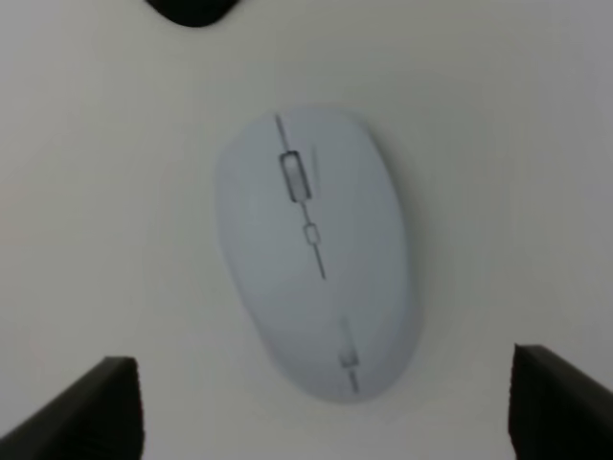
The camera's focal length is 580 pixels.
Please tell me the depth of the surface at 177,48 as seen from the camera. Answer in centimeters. 20.0
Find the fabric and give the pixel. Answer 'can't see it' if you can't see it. can't see it
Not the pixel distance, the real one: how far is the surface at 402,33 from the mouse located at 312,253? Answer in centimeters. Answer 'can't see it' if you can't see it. 8.2
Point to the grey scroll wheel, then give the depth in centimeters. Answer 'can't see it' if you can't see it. 292,178, 18.7 centimeters
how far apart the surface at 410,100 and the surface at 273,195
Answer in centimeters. 6.1
